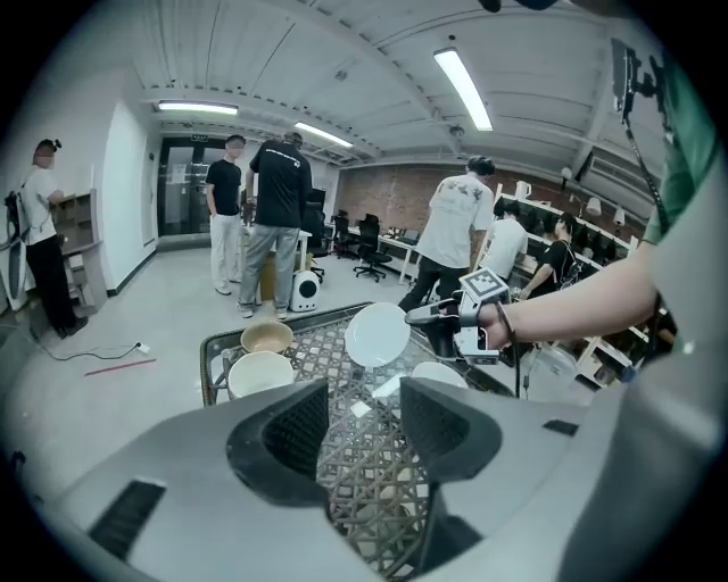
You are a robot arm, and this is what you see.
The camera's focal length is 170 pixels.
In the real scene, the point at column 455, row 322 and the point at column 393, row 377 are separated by 22.0 cm, point to point.
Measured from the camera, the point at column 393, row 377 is 40.4 cm away.
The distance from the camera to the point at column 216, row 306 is 149.2 cm.
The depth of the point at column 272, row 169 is 100.2 cm.
